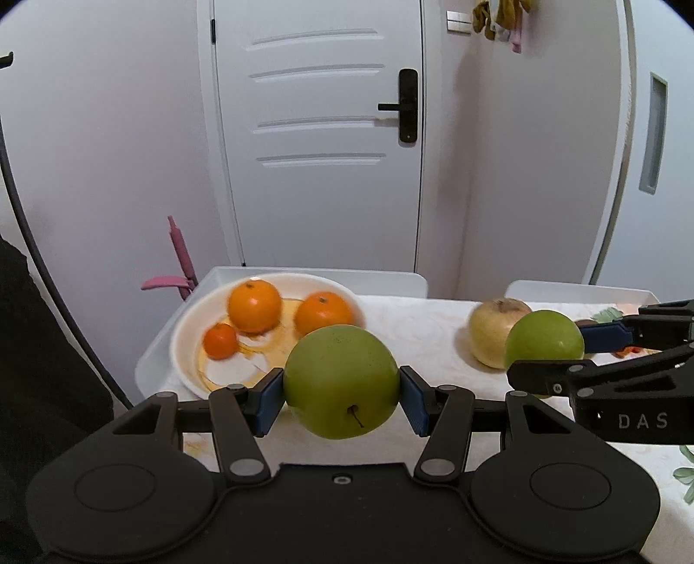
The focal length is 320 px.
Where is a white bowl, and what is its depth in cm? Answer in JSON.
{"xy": [203, 314], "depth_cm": 34.3}
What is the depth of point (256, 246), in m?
1.39
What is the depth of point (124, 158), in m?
0.68
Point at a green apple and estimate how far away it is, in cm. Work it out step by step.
Pixel: (341, 382)
Edge pixels: (284, 391), (398, 371)
Span in pixels = √((398 - 284)² + (391 - 371)²) = 116 px
Real span ≈ 4.8 cm
Distance = focal length × real span / span in pixels = 320 × 4.8 / 116 = 13.2 cm
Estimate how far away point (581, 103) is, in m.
0.35
